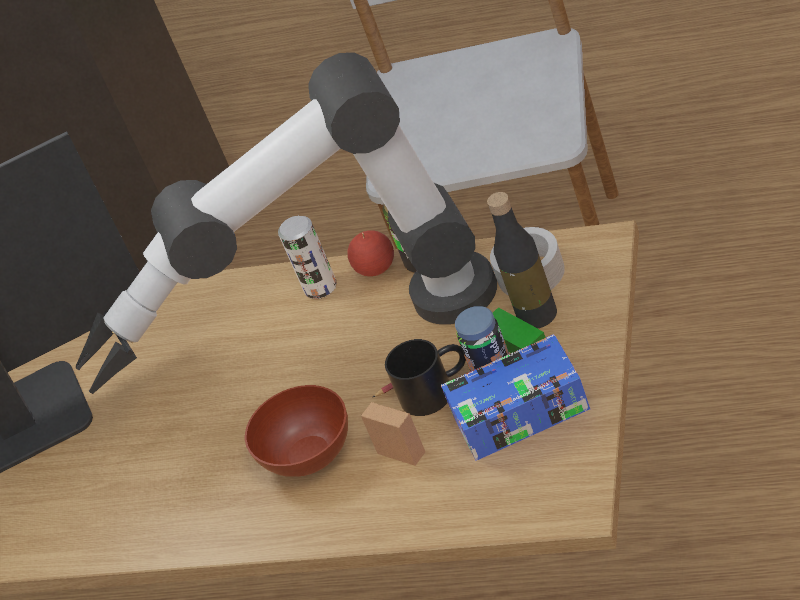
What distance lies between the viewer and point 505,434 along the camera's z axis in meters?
2.88

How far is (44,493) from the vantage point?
3096 mm

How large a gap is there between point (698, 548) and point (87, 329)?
1.29 meters

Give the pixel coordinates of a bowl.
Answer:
(298, 430)

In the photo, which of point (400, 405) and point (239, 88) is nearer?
point (400, 405)

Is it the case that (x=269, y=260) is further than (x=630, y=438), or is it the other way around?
(x=269, y=260)

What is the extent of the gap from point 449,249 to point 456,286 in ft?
0.28

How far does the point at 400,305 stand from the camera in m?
3.17

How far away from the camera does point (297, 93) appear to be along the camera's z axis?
204.32 inches

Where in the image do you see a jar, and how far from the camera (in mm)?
(480, 337), 2903 mm

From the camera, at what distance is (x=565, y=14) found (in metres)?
4.25

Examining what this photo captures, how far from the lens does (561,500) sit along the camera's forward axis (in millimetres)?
2803

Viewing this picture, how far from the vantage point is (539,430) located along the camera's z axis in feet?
9.51

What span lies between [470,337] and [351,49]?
245.8cm

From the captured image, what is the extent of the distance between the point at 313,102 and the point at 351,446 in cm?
49.3

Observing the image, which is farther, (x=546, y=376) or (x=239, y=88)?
(x=239, y=88)

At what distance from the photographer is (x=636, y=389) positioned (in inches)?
164.01

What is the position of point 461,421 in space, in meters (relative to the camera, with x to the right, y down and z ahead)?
(0.084, 0.166, 2.866)

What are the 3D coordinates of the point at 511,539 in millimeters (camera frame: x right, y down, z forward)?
(147, 317, 2780)
